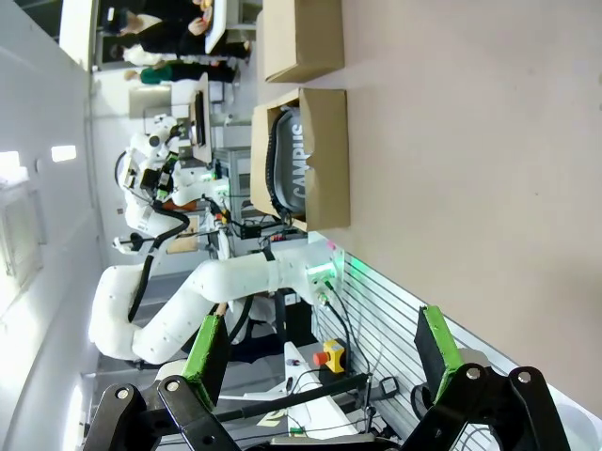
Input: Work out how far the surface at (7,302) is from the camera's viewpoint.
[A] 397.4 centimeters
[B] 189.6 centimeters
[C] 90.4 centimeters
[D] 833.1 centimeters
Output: B
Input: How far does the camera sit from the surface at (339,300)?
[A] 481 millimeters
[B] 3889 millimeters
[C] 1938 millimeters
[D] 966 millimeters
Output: D
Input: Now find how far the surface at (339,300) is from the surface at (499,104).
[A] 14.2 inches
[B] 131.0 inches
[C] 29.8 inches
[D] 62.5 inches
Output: C
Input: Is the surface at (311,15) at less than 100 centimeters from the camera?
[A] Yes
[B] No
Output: A
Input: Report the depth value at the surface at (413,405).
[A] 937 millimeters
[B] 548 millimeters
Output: B
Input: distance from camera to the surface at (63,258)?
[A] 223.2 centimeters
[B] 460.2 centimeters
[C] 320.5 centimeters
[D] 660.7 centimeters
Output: C
